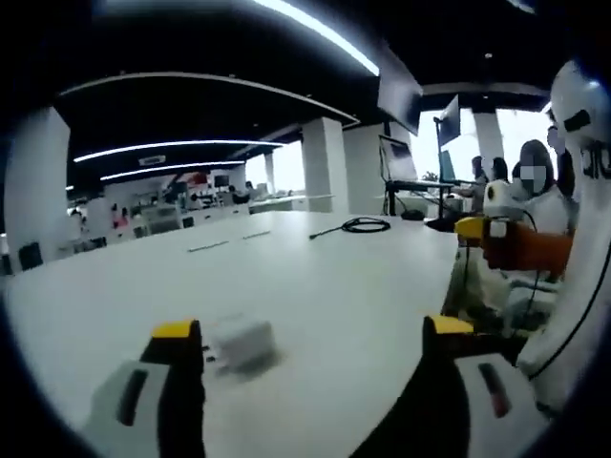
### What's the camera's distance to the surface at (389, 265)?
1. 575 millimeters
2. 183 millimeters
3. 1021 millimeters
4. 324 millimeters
4

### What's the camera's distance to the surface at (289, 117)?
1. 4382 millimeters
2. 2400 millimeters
1

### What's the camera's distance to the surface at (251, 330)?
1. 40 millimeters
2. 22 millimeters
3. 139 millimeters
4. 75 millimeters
3

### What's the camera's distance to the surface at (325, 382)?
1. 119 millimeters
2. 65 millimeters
1

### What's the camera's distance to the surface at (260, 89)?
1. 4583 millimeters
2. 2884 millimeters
2

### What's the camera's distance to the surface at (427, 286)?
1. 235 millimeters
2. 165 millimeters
1

